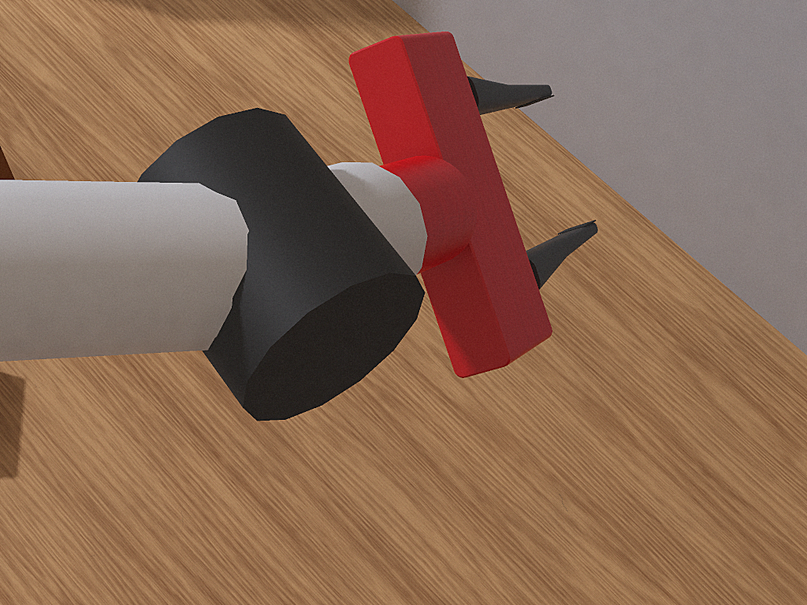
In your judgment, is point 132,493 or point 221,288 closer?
point 221,288

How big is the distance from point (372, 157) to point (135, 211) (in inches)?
25.91

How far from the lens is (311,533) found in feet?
3.22

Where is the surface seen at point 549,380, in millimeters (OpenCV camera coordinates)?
(100, 53, 1033)

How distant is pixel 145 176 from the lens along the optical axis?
50.4cm

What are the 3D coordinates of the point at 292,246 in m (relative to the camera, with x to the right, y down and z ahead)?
(-0.035, -0.018, 0.483)

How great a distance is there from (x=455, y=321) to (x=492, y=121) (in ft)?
1.67

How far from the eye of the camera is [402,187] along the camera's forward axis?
568mm

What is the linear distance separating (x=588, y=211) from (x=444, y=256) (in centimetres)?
49.7

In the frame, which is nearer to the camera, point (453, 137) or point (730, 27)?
point (453, 137)

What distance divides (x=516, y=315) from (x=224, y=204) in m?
0.20

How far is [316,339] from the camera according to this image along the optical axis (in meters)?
0.49

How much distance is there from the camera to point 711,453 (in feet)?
3.30

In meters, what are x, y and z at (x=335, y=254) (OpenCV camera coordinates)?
(-0.022, -0.015, 0.483)

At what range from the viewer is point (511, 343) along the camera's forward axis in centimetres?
64.6

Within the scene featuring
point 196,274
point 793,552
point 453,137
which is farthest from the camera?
point 793,552

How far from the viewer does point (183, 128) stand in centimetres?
113.2

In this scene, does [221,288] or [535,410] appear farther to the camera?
[535,410]

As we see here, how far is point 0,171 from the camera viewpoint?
3.401ft

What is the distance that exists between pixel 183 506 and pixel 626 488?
291 mm

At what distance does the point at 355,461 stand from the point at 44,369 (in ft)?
0.74

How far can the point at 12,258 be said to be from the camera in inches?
17.27

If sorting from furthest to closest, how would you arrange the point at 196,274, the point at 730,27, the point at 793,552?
the point at 793,552, the point at 730,27, the point at 196,274
